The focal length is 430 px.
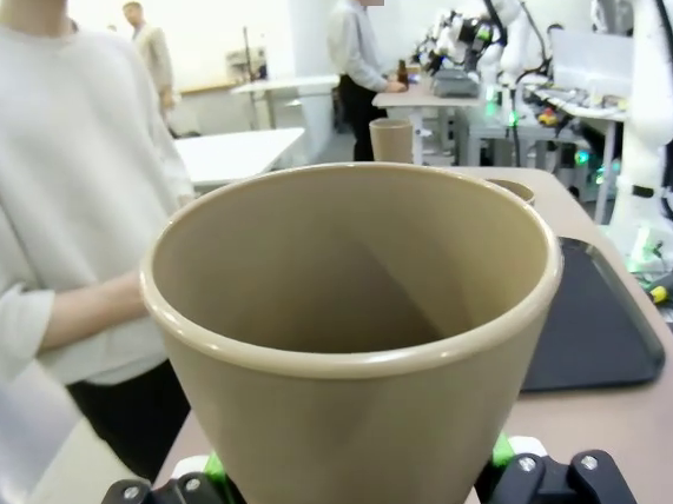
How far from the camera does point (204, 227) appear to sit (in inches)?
3.84

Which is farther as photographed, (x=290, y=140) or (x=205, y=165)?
(x=290, y=140)

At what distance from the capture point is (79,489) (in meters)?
1.157

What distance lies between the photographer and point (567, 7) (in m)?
3.628

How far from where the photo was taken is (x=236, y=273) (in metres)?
0.108

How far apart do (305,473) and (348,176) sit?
75mm

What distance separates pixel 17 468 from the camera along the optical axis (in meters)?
1.195

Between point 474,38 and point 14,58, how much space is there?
93.8 cm

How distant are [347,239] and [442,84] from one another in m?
2.301

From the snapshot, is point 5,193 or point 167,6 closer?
point 5,193

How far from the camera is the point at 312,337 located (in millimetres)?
130

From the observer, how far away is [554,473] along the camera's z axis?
0.085 metres

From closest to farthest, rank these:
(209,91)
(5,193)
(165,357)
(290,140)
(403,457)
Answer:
(403,457) → (5,193) → (165,357) → (290,140) → (209,91)

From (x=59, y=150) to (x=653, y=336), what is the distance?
0.769m

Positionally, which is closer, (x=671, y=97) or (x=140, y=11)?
(x=671, y=97)

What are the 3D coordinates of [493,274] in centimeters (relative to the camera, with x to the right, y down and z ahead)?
(3.8, 0.5, 9.9)

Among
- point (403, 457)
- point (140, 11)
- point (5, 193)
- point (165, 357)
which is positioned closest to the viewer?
point (403, 457)

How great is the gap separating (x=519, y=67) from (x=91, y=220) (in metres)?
2.211

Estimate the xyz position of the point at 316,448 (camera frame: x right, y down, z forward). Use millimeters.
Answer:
(-3, 30, 61)

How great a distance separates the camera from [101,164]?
0.489 m

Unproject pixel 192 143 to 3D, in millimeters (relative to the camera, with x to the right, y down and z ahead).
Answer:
(-572, -438, 1613)

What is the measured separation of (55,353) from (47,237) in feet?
0.520

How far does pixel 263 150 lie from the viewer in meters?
1.386
